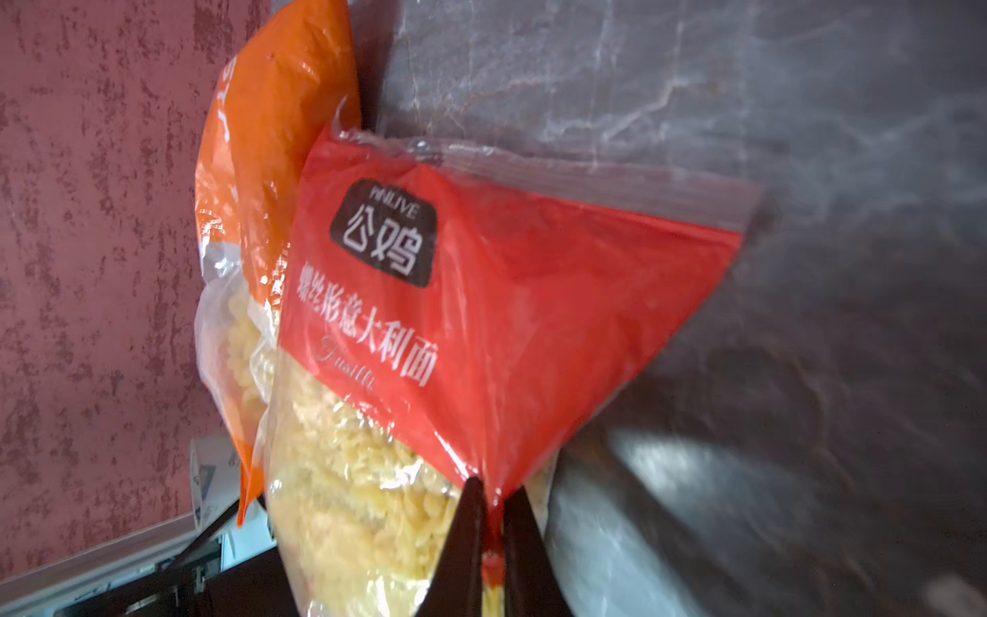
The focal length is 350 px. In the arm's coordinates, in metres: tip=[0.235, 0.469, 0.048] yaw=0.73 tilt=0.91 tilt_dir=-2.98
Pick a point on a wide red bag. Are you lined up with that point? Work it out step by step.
Wide red bag: at (481, 303)
Spot straight below the gripper: (550, 460)
Gap right in the picture ~ -0.001 m
Gap up in the picture ~ 0.050 m
Picture right, in the arm's axes = (cos(yaw), sin(yaw)) = (cos(0.73), sin(0.73)) = (0.745, 0.667)
Picture up, in the arm's axes = (-sin(yaw), cos(yaw)) = (-0.667, 0.745)
Move = gap right * picture right + gap up * picture up = -0.001 * (0.745, 0.667) + 0.050 * (-0.667, 0.745) = (-0.034, 0.037) m
Goal = tip + move = (0.235, 0.469) + (-0.034, 0.037) = (0.201, 0.506) m
Length of the move = sqrt((-0.034)**2 + 0.037**2) = 0.050 m
Lined up (within 0.02 m)? 0.050 >= 0.02, so no
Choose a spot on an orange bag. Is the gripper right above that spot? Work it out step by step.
Orange bag: at (286, 86)
Spot straight below the gripper: (550, 460)
Gap right in the picture ~ -0.116 m
Gap up in the picture ~ 0.142 m
Picture right, in the arm's axes = (cos(yaw), sin(yaw)) = (cos(0.73), sin(0.73)) = (0.745, 0.667)
Picture up, in the arm's axes = (-sin(yaw), cos(yaw)) = (-0.667, 0.745)
Move = gap right * picture right + gap up * picture up = -0.116 * (0.745, 0.667) + 0.142 * (-0.667, 0.745) = (-0.181, 0.028) m
Goal = tip + move = (0.235, 0.469) + (-0.181, 0.028) = (0.054, 0.497) m
Length of the move = sqrt((-0.181)**2 + 0.028**2) = 0.183 m
Lined up (within 0.02 m)? 0.183 >= 0.02, so no
